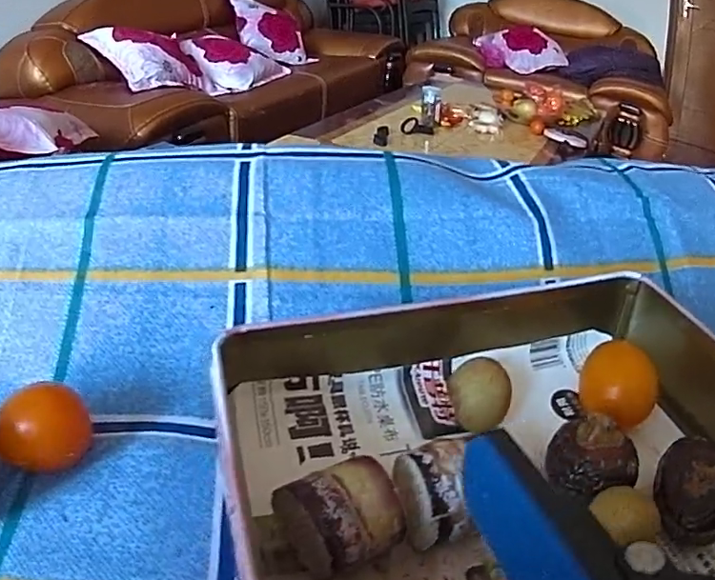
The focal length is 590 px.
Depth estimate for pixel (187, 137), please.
183.3 cm
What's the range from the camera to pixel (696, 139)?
354.4 cm
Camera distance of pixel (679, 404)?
23.6 cm
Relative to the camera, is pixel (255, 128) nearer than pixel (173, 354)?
no
